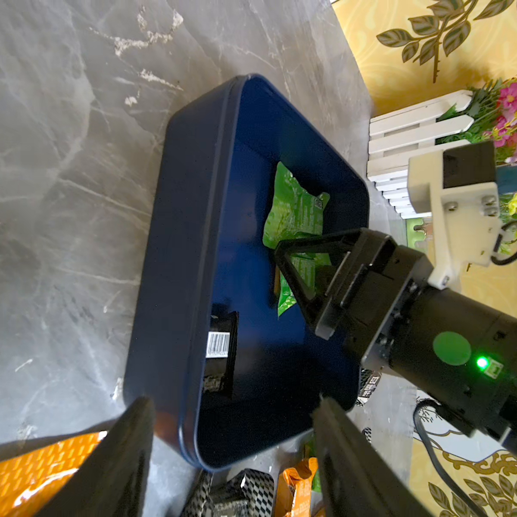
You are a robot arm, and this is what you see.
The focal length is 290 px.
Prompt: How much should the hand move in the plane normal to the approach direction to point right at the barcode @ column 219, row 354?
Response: Left by 0.6 cm, down by 5.5 cm.

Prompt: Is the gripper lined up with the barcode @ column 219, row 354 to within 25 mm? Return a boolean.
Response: False

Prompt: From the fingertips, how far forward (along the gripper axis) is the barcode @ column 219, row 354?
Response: Roughly 7.9 cm.

